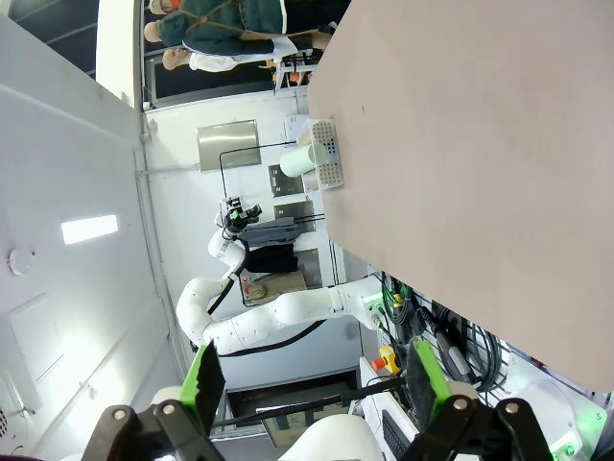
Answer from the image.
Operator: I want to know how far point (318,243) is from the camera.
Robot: 441.2 cm.
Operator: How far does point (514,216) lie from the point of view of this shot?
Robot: 31.8 cm.
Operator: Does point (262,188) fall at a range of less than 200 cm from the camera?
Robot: No.
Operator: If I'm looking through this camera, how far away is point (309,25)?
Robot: 189.7 cm.
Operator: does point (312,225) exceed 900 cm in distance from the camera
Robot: No.
